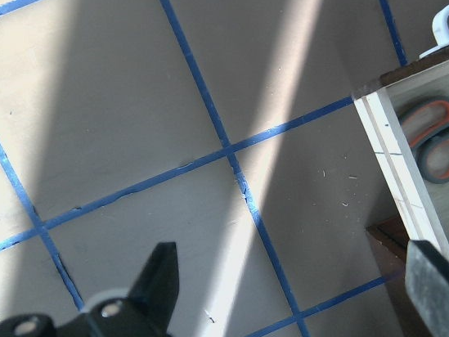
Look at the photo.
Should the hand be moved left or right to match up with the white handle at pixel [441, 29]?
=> Right, judging by the image.
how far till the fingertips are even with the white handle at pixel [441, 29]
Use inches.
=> 7.7 in.
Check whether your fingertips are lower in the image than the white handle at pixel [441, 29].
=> Yes.
